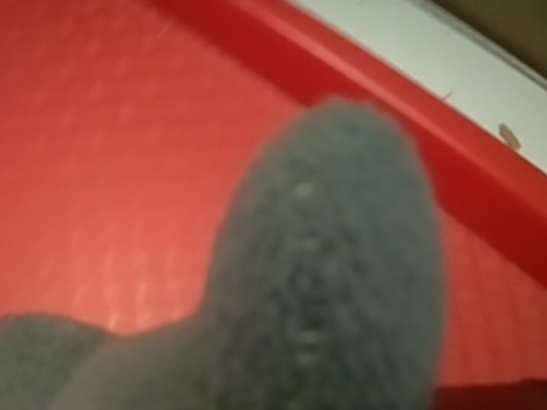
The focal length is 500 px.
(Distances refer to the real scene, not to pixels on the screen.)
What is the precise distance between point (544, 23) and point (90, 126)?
0.144m

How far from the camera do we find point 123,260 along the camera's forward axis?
0.457ft

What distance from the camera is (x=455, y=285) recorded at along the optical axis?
0.151 metres

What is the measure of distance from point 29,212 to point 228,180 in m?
0.060

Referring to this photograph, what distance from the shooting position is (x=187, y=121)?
15.6 centimetres

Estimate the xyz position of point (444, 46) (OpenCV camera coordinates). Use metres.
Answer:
(0.059, -0.055, 0.185)

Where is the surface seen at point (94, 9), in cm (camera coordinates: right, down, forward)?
(-5.8, -6.5, 16.4)

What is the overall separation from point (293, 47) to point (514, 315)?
0.329 feet

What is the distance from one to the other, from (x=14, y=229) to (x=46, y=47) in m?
0.061

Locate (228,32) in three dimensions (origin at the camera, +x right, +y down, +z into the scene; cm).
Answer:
(-1.4, -5.3, 15.8)

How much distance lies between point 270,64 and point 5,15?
0.089 m

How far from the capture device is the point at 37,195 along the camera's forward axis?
0.142 meters

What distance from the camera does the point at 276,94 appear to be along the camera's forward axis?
0.536ft

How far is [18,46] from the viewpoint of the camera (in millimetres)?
156

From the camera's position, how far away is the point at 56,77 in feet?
0.507

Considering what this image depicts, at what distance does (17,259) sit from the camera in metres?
0.135

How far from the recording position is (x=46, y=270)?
0.135 m

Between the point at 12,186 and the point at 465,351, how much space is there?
141mm
